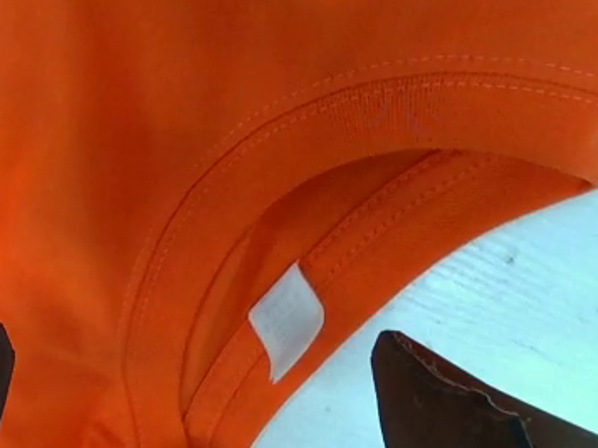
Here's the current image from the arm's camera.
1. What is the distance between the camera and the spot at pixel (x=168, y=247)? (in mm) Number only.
209
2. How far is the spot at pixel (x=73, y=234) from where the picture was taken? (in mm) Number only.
208
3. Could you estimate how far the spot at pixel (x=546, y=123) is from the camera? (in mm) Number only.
179
